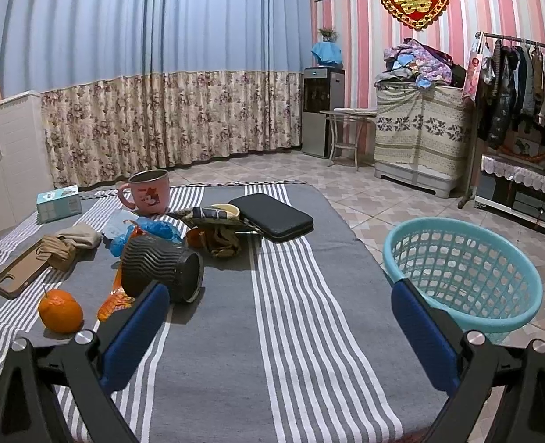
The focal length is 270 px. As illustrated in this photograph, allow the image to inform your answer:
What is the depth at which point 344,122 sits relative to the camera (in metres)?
2.65

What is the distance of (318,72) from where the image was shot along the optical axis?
101.83 inches

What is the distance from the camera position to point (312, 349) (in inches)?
8.64

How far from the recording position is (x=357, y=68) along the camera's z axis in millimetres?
2488

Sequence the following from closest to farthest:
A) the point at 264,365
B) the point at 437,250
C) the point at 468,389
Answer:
the point at 468,389
the point at 264,365
the point at 437,250

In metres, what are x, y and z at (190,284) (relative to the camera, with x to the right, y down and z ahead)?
(-0.085, 0.067, 0.270)

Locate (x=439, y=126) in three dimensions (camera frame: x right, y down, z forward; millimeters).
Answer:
(1242, -685, 1640)

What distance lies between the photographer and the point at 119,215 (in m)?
0.39

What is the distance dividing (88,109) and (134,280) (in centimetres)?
231.7

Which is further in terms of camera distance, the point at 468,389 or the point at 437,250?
the point at 437,250

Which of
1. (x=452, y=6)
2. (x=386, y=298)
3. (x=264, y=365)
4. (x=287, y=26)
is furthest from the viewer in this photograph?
(x=287, y=26)

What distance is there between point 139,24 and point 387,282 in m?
2.64

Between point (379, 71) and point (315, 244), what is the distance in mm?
2675

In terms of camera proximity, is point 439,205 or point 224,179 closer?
point 439,205

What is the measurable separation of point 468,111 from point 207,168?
2378 mm

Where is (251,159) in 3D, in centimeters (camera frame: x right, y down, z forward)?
(-22.5, -65.3, 282.3)

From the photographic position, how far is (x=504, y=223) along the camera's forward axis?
4.521 ft

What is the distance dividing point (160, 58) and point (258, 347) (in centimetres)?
256.1

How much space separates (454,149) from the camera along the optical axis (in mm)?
1626

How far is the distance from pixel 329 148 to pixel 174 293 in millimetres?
2842

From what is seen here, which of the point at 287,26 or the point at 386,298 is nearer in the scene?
the point at 386,298

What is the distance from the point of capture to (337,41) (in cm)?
253.9

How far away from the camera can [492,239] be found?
1.087ft
